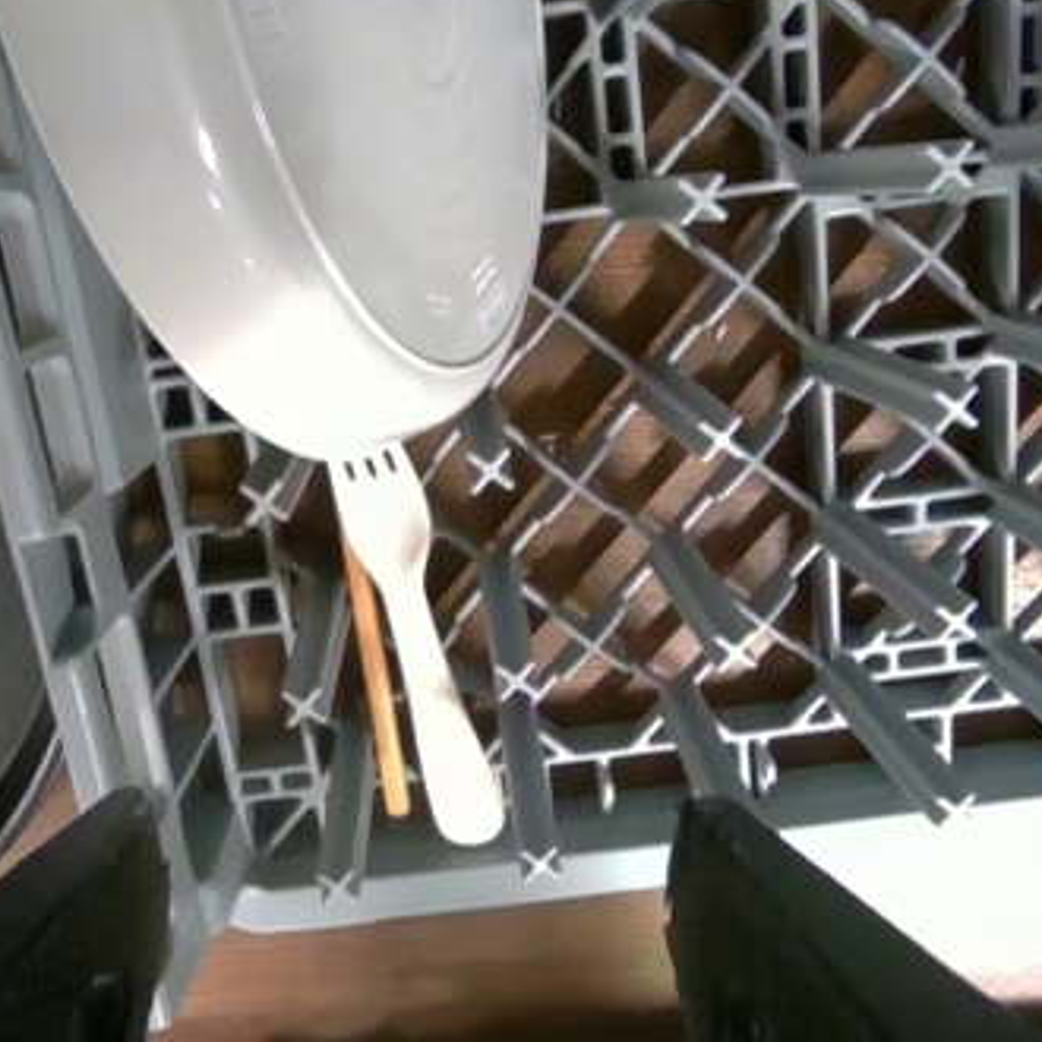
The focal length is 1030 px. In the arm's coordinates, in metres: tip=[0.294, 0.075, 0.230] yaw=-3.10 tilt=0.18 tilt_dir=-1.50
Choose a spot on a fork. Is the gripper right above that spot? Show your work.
Fork: pixel (380, 500)
Where the gripper would land: (425, 406)
Error right in the picture: about -0.013 m
Error up in the picture: about -0.022 m
Picture right, in the arm's axes = (cos(yaw), sin(yaw)) = (cos(-3.10), sin(-3.10)) = (-0.999, -0.042)
Picture up, in the arm's axes = (-sin(yaw), cos(yaw)) = (0.042, -0.999)
Move = error right * picture right + error up * picture up = -0.013 * (-0.999, -0.042) + (-0.022) * (0.042, -0.999) = (0.012, 0.023) m
New position = tip + move = (0.294, 0.075) + (0.012, 0.023) = (0.306, 0.098) m
Length of the move = sqrt(0.012^2 + 0.023^2) = 0.026 m
Lined up (within 0.02 m)? 0.026 >= 0.02, so no
